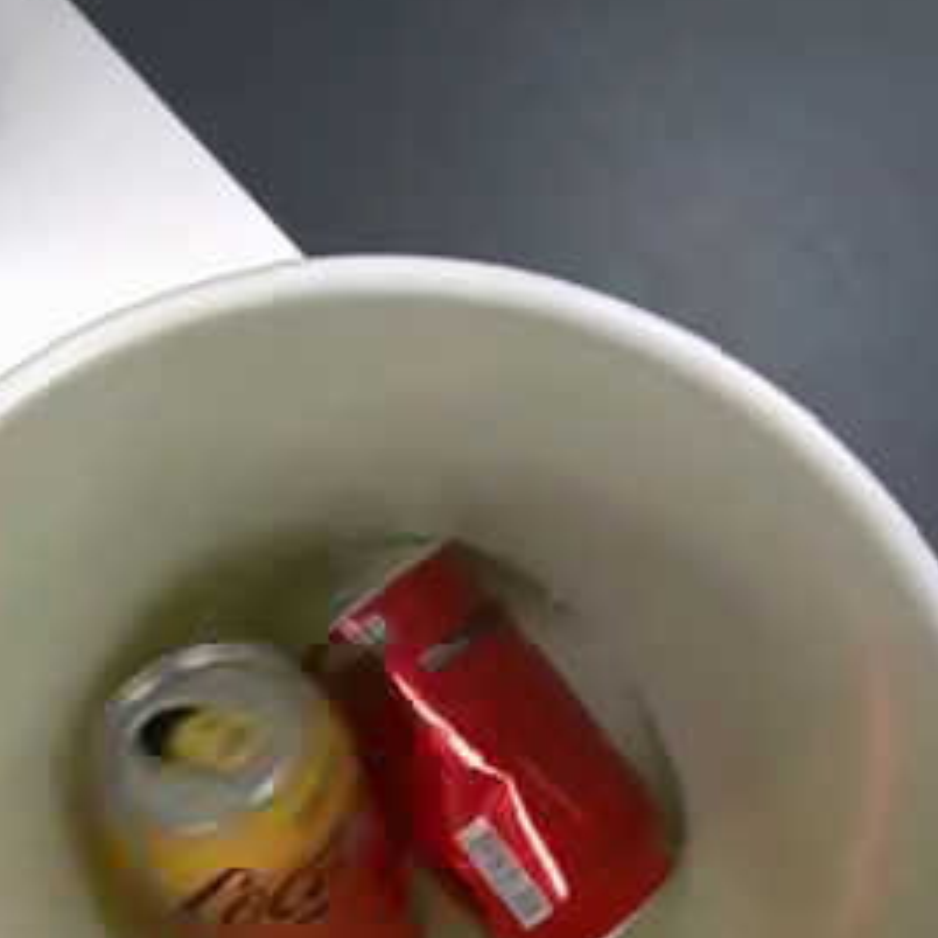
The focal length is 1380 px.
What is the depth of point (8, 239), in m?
0.458
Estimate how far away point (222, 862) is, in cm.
33.0
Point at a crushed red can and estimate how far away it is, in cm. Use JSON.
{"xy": [491, 761], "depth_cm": 38.0}
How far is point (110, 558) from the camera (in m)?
0.302
